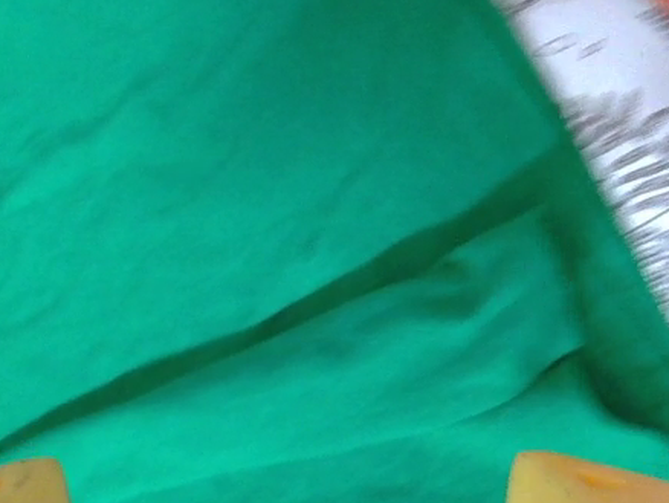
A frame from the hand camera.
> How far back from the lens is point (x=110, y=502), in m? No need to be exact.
0.22 m
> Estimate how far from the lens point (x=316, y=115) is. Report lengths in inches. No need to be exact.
8 in
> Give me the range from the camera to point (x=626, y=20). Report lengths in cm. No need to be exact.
17 cm
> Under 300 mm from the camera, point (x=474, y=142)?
yep
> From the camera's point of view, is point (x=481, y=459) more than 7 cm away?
yep
